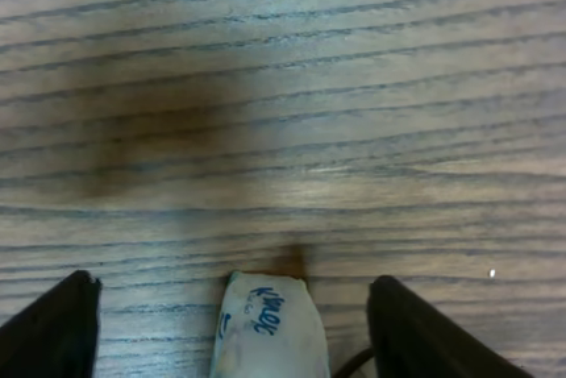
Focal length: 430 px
- The tube @ 267,328 is how far from the camera in meters? A rough figure will do. Digits only.
= 0.10
- The gripper should point straight at the tube @ 267,328. How far must it move in each in-plane direction in meters? A rough figure will do. Digits only. Count left and down as positive.
= [-0.01, 0.01]
